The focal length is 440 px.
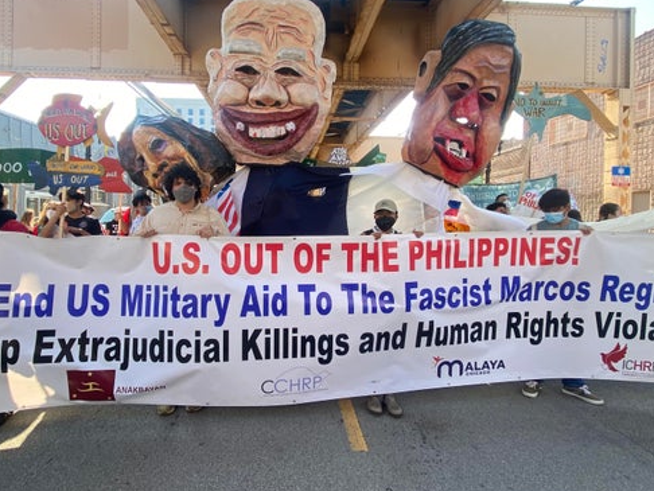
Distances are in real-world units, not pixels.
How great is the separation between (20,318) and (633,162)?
1761cm

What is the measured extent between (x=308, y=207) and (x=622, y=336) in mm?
3024

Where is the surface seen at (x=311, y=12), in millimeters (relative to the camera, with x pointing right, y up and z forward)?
(-174, 2522, 4650)

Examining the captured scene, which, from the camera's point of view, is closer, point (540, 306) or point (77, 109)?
point (540, 306)

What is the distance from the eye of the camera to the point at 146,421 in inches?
141

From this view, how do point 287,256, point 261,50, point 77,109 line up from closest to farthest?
1. point 287,256
2. point 261,50
3. point 77,109

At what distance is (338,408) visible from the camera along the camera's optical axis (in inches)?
152

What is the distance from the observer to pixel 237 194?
4.83 m

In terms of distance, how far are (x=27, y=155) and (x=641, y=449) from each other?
29.4 ft

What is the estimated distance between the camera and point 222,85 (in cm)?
465

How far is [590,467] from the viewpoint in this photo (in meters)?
3.13

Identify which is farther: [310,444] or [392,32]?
[392,32]

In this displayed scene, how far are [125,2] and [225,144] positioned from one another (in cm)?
612

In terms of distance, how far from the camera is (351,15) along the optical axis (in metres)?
8.11

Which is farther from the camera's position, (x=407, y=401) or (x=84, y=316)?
(x=407, y=401)

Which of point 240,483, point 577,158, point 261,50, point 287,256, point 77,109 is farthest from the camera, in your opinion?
point 577,158

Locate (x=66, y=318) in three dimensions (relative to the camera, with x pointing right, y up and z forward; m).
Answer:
(-1.90, -0.53, 3.15)

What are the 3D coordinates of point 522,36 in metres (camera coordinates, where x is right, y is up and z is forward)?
(4.16, 4.47, 9.42)

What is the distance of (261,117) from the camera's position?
182 inches

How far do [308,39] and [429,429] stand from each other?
3960 mm

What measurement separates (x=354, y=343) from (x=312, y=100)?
265cm

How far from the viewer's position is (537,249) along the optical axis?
12.5 ft

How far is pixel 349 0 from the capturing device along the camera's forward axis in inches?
316
